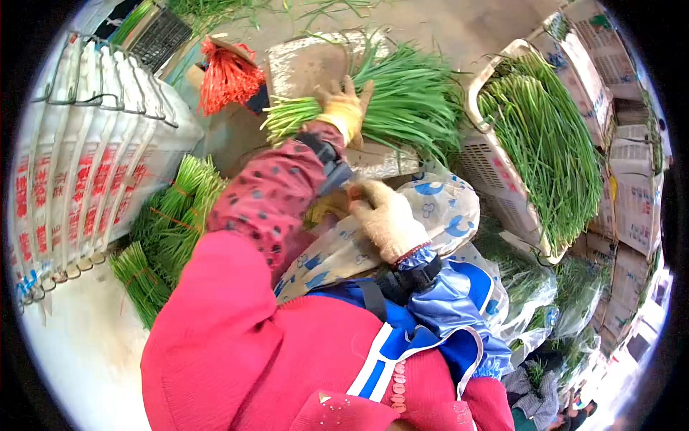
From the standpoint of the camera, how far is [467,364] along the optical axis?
17.7 cm

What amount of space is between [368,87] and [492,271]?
60.6 centimetres

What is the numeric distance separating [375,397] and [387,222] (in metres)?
0.22

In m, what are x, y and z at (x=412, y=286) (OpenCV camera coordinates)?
(0.099, 0.094, 0.297)

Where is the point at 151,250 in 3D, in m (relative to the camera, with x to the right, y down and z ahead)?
(-0.798, 0.124, 0.651)

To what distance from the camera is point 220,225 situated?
0.691 ft

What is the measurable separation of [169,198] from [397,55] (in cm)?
87.8

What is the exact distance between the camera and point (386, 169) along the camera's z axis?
1.694 ft

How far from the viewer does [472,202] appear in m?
0.35

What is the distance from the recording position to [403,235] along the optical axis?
11.81 inches

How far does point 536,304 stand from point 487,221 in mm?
508

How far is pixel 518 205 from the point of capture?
0.53m

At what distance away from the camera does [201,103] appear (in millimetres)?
530

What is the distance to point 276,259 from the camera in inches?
9.52

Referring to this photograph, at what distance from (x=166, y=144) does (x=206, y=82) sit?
0.28m

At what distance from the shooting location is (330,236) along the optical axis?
17.09 inches

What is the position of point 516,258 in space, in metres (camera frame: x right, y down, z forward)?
(0.697, 0.150, 0.676)
